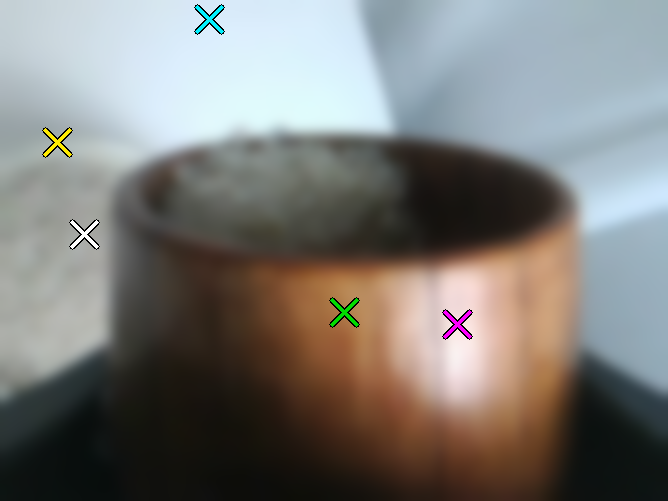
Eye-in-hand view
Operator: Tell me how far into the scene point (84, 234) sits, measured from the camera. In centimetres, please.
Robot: ~23.2 cm
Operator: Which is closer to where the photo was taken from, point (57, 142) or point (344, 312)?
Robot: Point (344, 312)
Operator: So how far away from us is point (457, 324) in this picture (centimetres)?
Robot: ~6.2 cm
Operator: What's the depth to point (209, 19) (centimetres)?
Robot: ~38.8 cm
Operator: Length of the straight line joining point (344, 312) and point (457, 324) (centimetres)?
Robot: ~1.4 cm
